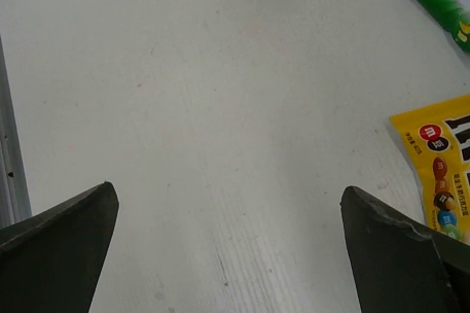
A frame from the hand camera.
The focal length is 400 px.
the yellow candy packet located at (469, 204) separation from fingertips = 17.2 cm.
